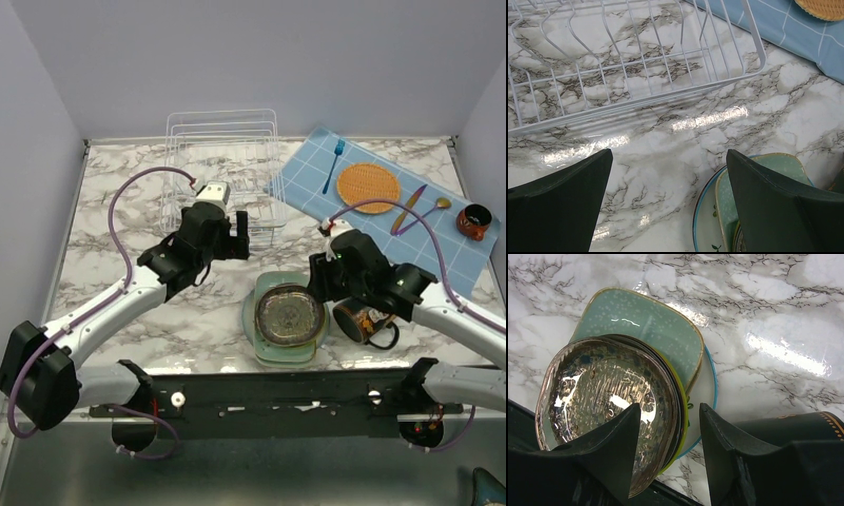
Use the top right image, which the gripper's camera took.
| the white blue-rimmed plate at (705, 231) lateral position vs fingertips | Right: 4.5 cm. |
